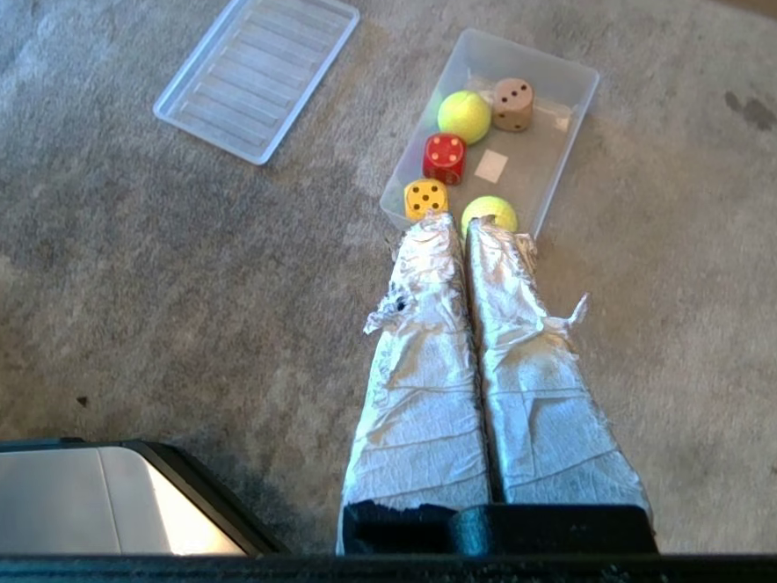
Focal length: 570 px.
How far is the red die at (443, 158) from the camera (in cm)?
68.9
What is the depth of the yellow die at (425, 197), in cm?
68.9
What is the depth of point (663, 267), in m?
0.696
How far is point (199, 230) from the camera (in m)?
0.740
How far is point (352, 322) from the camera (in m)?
0.694
